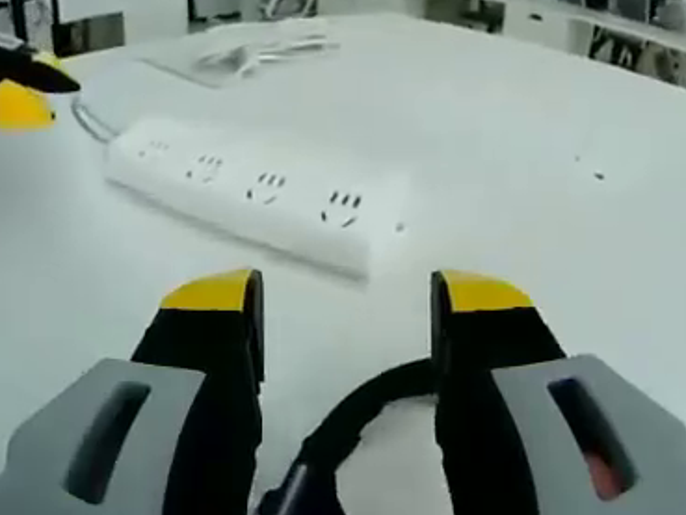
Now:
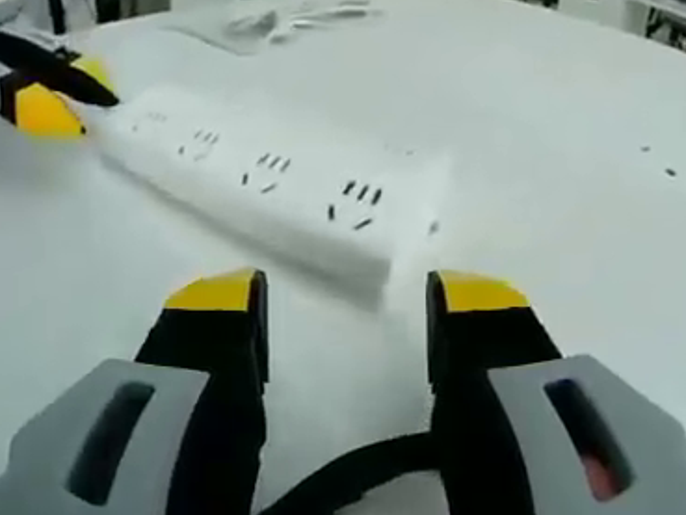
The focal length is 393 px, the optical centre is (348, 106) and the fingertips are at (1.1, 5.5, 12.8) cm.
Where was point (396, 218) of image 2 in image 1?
[373, 218]
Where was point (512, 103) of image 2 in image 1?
[460, 127]
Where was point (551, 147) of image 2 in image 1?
[497, 163]
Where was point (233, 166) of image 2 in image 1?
[235, 184]
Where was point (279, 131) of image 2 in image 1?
[262, 149]
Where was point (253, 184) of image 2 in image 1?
[257, 198]
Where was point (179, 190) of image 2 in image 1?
[178, 203]
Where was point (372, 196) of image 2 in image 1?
[353, 202]
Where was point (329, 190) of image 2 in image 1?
[319, 199]
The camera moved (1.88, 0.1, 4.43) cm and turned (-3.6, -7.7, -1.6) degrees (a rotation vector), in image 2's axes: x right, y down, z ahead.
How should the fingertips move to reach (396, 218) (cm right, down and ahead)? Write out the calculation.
Same point in image 1: (373, 218)
Lens distortion: small
Corrected for the turn = (373, 218) rotated by (3.6, 7.7, 1.6) degrees = (423, 195)
Shift in x = 423 - 396 = 27 px
Pixels from centre = 423 - 348 = 75 px
Depth = (focal length * move right - pixels from centre * move ahead) / shift = (393 * 1.88 - 75 * 4.43) / 27 = (738.84 - 332.25) / 27 = 406.59 / 27 = 15.1 cm
Right of the camera ≈ 1.9 cm
Down from the camera ≈ 4.5 cm
Offset = (right, down, depth) - fingertips = (1.9, 4.5, 15.1) - (1.1, 5.5, 12.8) = (0.8, -1.0, 2.3) cm
If I closed now, would that point be between the fingertips? no
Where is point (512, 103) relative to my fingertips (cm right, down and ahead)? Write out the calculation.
Same point in image 1: (460, 127)
Lens distortion: small
Corrected for the turn = (460, 127) rotated by (3.6, 7.7, 1.6) degrees = (519, 107)
Shift in x = 519 - 512 = 7 px, too small to triangulate
Estimated depth ≈ 31.1 cm
Right of the camera ≈ 13.8 cm
Down from the camera ≈ -0.2 cm
Offset = (right, down, depth) - fingertips = (13.8, -0.2, 31.1) - (1.1, 5.5, 12.8) = (12.7, -5.7, 18.3) cm
If I closed now, would that point be between the fingertips? no
